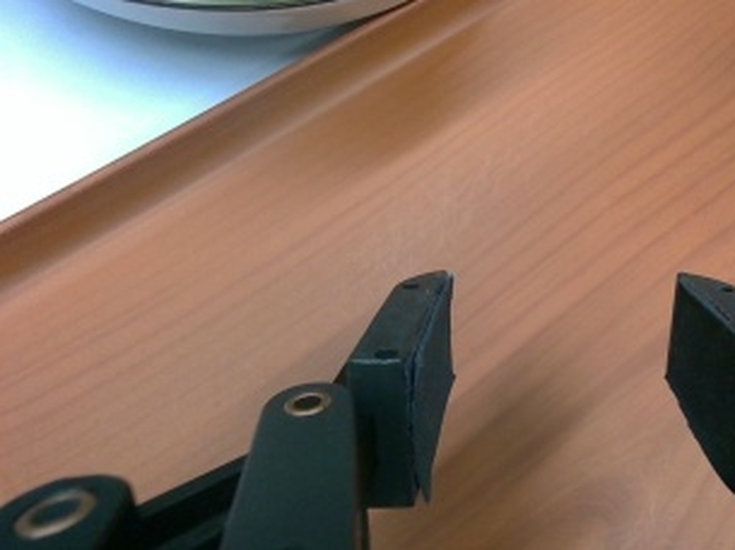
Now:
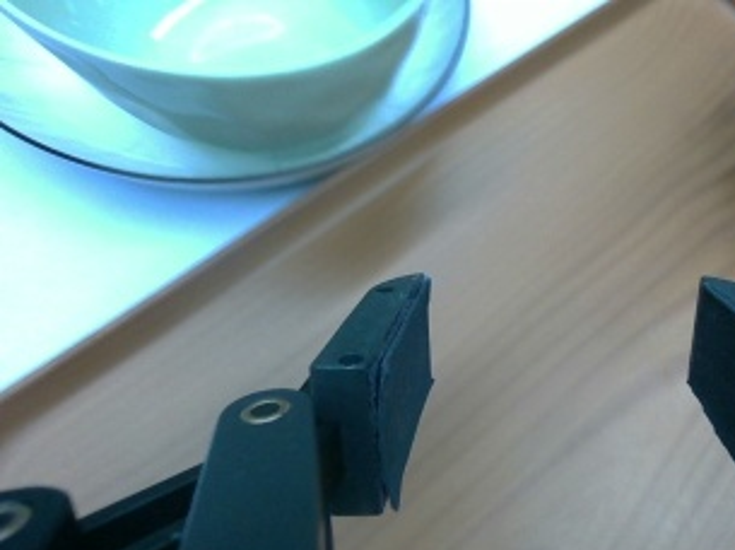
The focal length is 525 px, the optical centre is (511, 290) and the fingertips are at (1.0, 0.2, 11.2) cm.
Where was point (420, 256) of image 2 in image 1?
[455, 135]
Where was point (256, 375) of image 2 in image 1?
[259, 258]
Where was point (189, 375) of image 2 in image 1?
[183, 253]
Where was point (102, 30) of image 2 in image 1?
out of view
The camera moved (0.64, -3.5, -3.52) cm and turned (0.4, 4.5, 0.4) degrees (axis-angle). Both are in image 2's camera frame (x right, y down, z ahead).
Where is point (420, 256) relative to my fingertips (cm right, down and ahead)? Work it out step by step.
Same point in image 1: (455, 135)
Lens distortion: small
Without the rotation = (455, 135) rotated by (-0.4, -4.5, -0.4) degrees = (412, 138)
Parallax in y = 138 − 256 = -118 px
Pixels from centre = 138 − 290 = -152 px
Depth = (focal length × move down − pixels from centre × move ahead) ÷ parallax = (525 × (-3.5) − (-152) × (-3.52)) ÷ (-118) = (-1837.5 − 535.04) ÷ (-118) = -2372.54 ÷ (-118) = 20.1 cm
Right of the camera = (x − centre x) × depth ÷ focal length = (420 − 511) × 20.1 ÷ 525 = -3.5 cm
Down from the camera = (y − centre y) × depth ÷ focal length = (256 − 290) × 20.1 ÷ 525 = -1.3 cm
Offset = (right, down, depth) − fingertips = (-3.5, -1.3, 20.1) − (1.0, 0.2, 11.2) = (-4.5, -1.5, 8.9) cm
Is that point where the fingertips would close? no
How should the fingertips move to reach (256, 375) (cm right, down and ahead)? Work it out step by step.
Same point in image 1: (259, 258)
Lens distortion: small
Without the rotation = (259, 258) rotated by (-0.4, -4.5, -0.4) degrees = (206, 262)
Parallax in y = 262 − 375 = -113 px
Pixels from centre = 262 − 290 = -28 px
Depth = (focal length × move down − pixels from centre × move ahead) ÷ parallax = (525 × (-3.5) − (-28) × (-3.52)) ÷ (-113) = (-1837.5 − 98.56) ÷ (-113) = -1936.06 ÷ (-113) = 17.1 cm
Right of the camera = (x − centre x) × depth ÷ focal length = (256 − 511) × 17.1 ÷ 525 = -8.3 cm
Down from the camera = (y − centre y) × depth ÷ focal length = (375 − 290) × 17.1 ÷ 525 = 2.8 cm
Offset = (right, down, depth) − fingertips = (-8.3, 2.8, 17.1) − (1.0, 0.2, 11.2) = (-9.3, 2.6, 5.9) cm
Is that point where the fingertips would close? no
